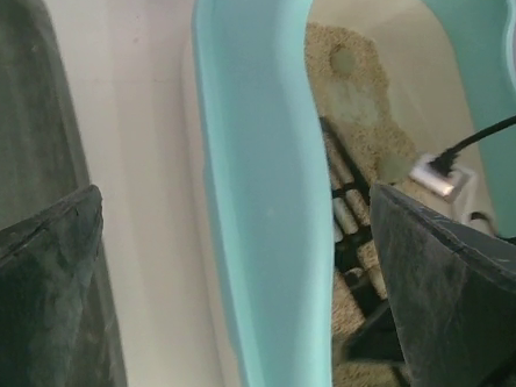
**Question:** How far left/right must the TCP travel to sit in line with the litter box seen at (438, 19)?
**Answer:** 21.6 cm right

**Question:** What distance is the litter box from the camera at?
**Answer:** 48.4 cm

